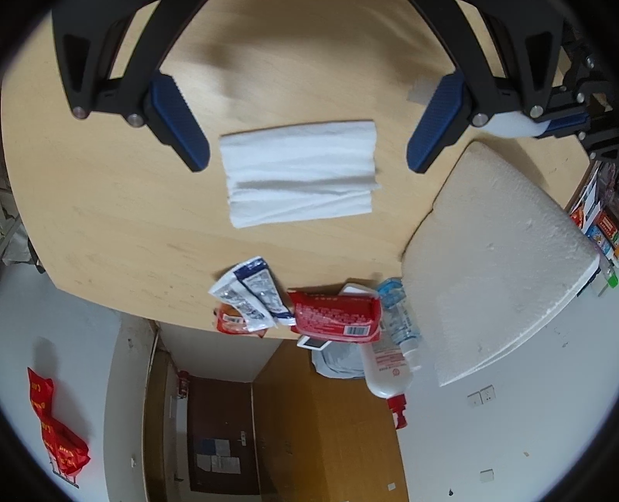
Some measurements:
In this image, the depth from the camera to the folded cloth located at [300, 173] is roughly 177 mm.
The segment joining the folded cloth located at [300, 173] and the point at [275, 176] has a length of 19 mm.
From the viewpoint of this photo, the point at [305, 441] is 1217 mm away.
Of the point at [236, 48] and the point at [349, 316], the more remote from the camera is the point at [349, 316].
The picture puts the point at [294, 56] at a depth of 123 mm.
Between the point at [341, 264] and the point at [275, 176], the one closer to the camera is the point at [275, 176].
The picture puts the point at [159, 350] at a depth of 2113 mm.
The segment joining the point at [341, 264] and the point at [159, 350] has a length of 2855 mm.
